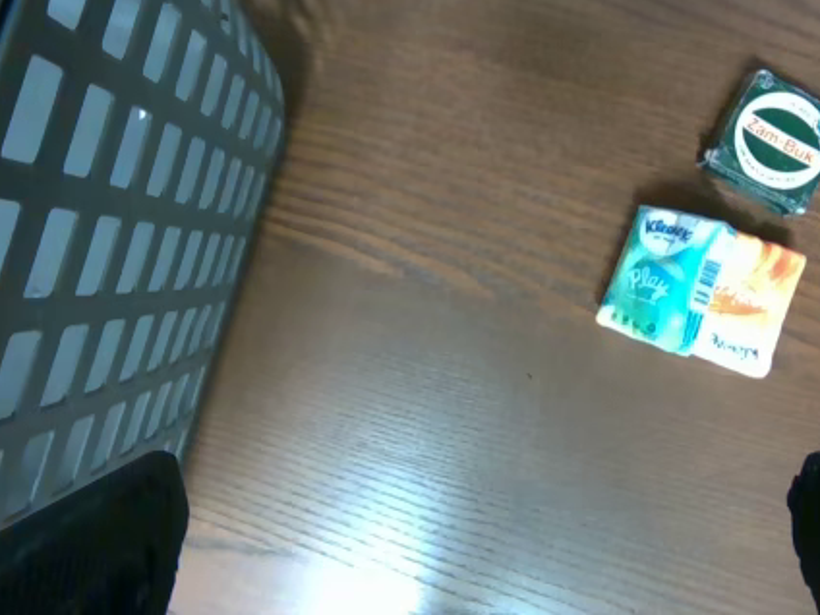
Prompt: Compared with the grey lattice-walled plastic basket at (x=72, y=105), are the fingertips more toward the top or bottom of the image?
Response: bottom

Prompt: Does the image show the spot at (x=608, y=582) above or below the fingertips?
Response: below

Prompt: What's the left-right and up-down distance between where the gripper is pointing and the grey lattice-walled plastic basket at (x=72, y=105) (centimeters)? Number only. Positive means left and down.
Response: (11.2, -3.7)

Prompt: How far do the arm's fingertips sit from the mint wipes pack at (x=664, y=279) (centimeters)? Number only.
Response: 26.6

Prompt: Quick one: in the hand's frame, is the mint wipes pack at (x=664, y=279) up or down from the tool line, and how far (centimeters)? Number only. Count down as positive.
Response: 8.3

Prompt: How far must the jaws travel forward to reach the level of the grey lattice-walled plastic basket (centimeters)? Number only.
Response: 10.1

